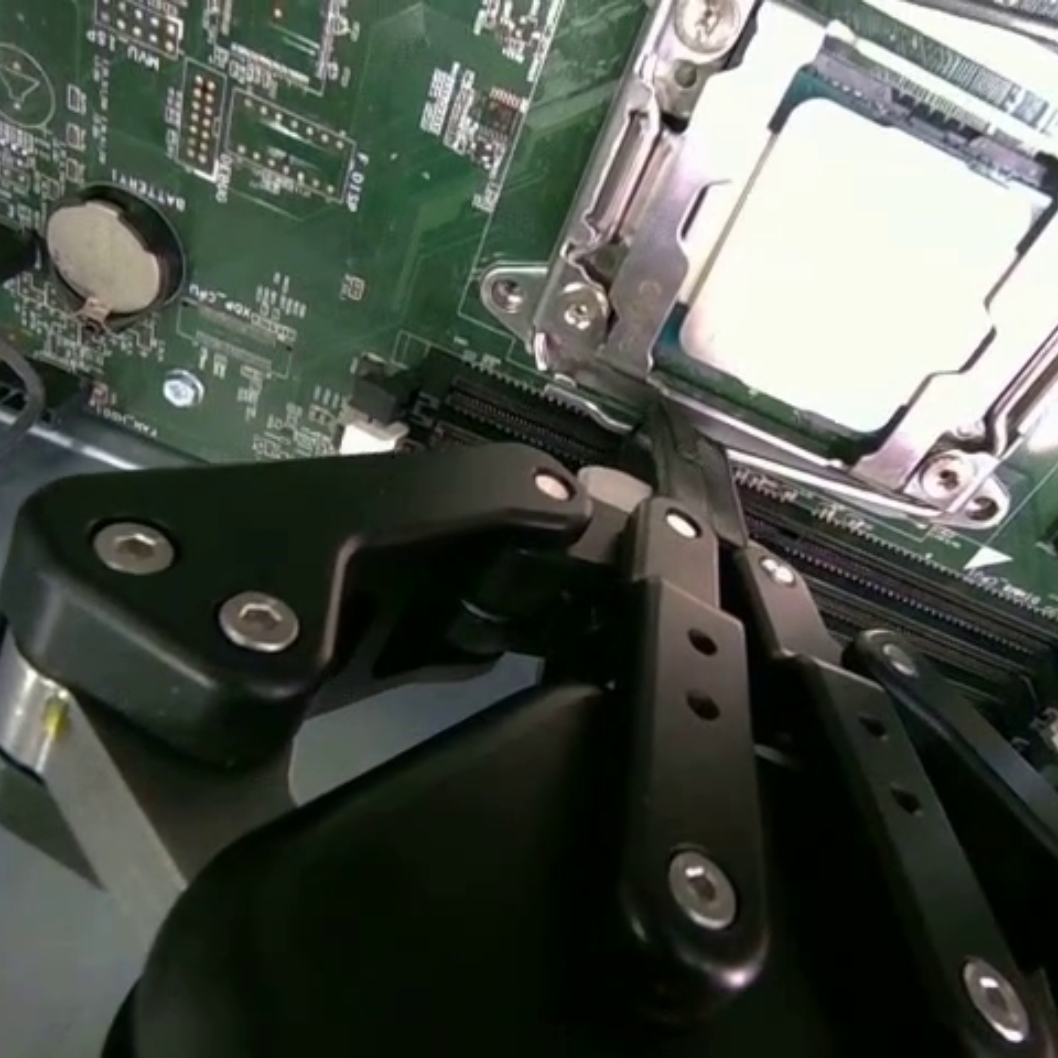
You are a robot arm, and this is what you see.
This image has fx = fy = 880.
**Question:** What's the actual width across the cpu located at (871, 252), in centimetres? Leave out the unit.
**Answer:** 4.4

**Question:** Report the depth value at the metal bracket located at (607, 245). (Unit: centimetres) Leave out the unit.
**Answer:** 13.8

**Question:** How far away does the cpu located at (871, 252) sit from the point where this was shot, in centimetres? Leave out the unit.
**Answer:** 13.0

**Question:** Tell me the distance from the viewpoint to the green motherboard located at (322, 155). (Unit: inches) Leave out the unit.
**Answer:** 5.5

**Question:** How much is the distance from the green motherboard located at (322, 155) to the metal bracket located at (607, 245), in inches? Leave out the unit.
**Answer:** 1.9

